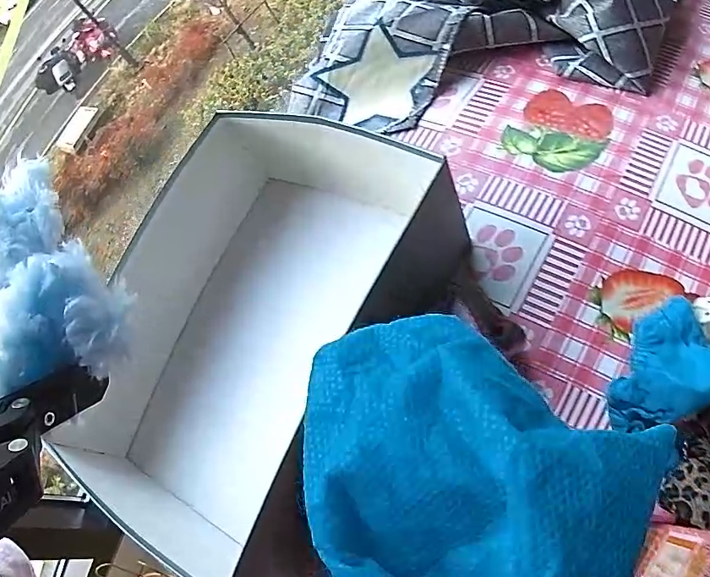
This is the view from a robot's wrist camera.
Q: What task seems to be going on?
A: Possibly packing or sorting fabric items
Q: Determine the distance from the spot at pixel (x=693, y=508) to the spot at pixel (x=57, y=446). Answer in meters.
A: Approximately 0.415 m.
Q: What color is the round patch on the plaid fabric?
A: The patch is a cream star, not round.
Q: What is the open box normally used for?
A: Storing or holding things
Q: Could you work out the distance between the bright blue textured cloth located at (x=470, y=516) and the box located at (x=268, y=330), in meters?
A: My estimate is 0.337 m.
